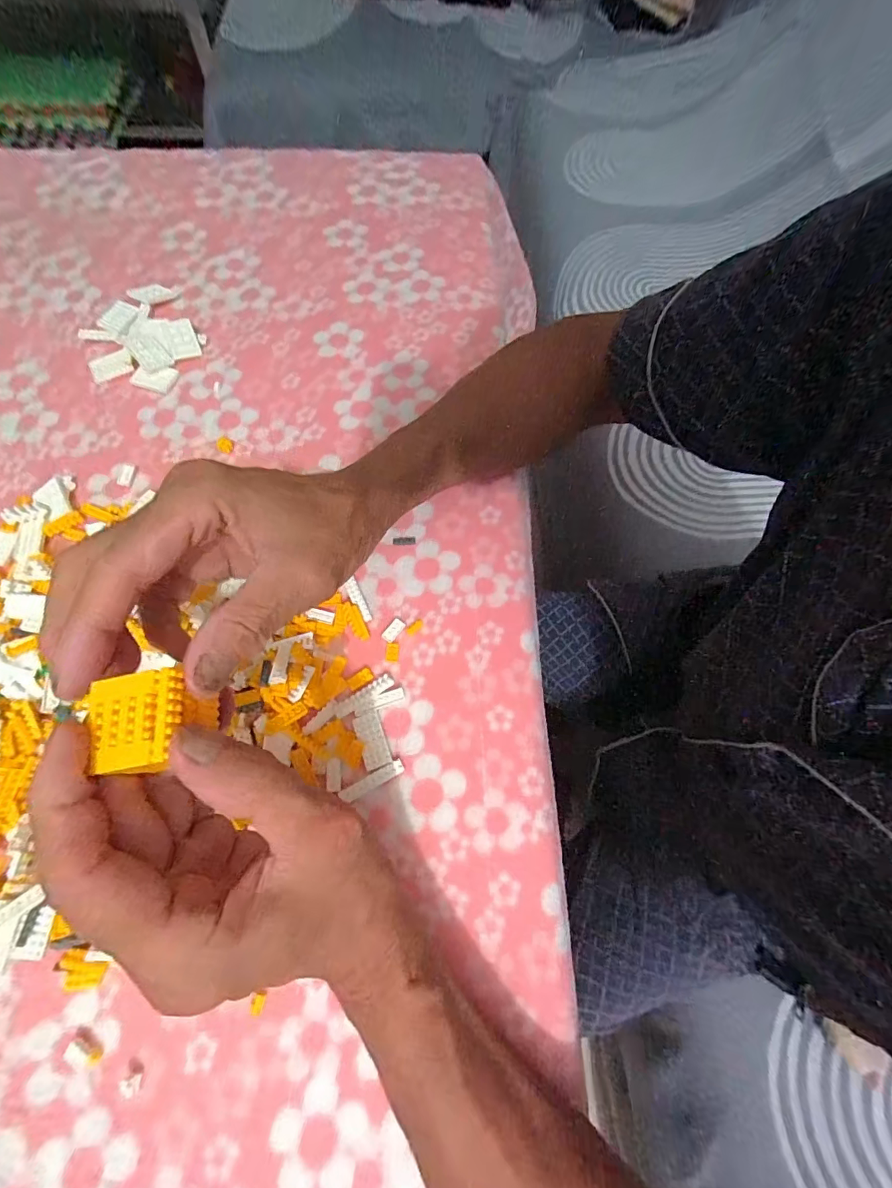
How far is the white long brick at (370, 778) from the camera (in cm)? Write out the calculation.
Endpoints: (342, 800), (402, 763)
Real size ≈ 4.1 cm
Size in the image = √((402 − 342)² + (800 − 763)²) = 70 px
Focal length ≈ 460 px
Depth = focal length × real size ÷ size in the image = 460 × 4.1 ÷ 70 = 26.9 cm
